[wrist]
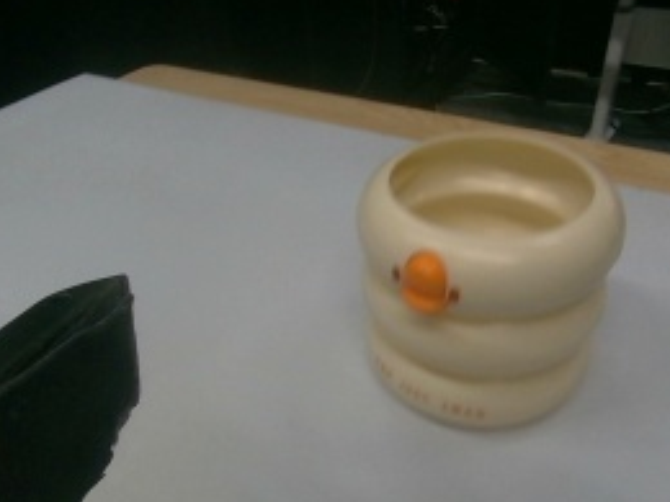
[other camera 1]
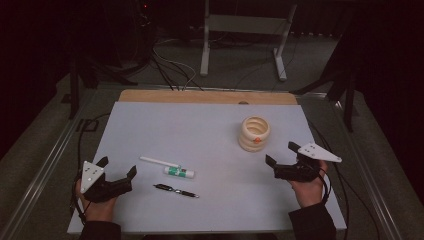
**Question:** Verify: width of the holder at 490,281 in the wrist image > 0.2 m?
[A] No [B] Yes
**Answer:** A

